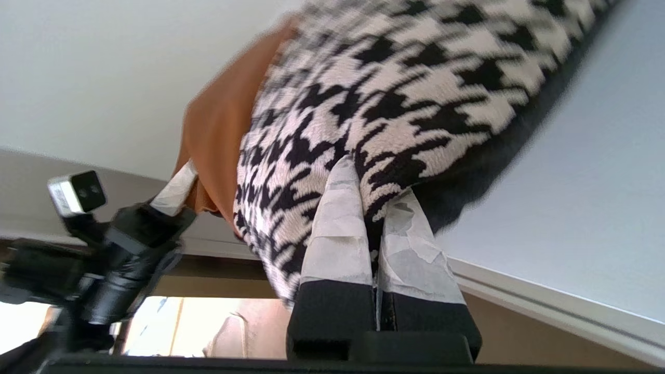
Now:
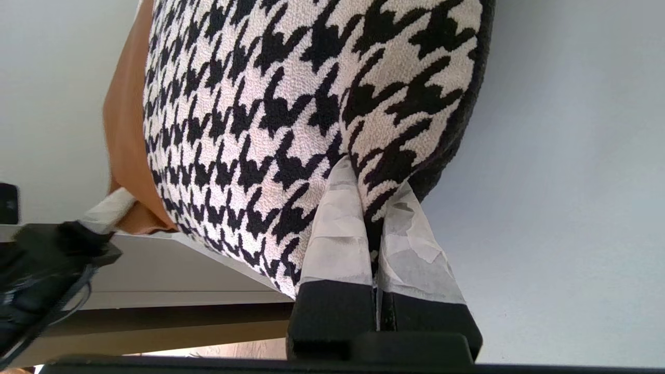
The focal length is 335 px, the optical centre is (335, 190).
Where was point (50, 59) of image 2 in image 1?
[197, 44]
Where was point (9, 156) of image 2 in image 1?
[165, 123]
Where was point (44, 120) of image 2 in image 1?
[189, 94]
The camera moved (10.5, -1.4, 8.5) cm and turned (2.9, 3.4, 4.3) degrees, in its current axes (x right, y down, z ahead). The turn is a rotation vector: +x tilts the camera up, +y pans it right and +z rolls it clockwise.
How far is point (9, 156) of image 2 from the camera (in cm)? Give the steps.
In image 1: (165, 123)
Lens distortion: small
With the camera's turn undone = (165, 123) rotated by (-2.9, -3.4, -4.3) degrees = (137, 153)
Parallax in x = 137 - 9 = 128 px
Pixels from centre = 137 - 335 = -198 px
Depth = (focal length * move right - pixels from centre * move ahead) / parallax = (335 * 10.5 - (-198) * 8.5) / 128 = (3517.5 - (-1683)) / 128 = 5200.5 / 128 = 40.6 cm
